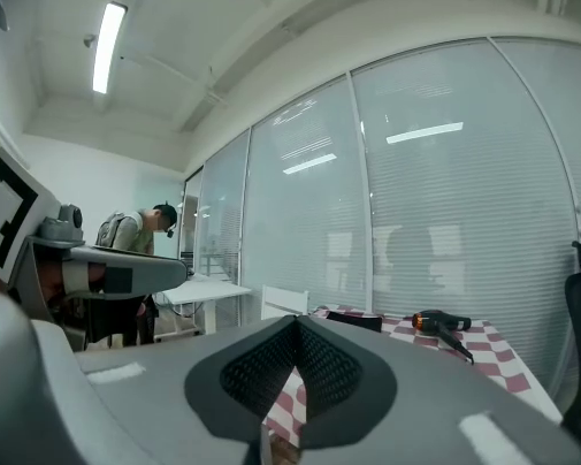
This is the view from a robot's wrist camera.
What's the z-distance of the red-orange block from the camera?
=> No red-orange block in view, so I can't say.
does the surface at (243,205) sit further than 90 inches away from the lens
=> No.
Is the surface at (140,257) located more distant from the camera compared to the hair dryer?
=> No.
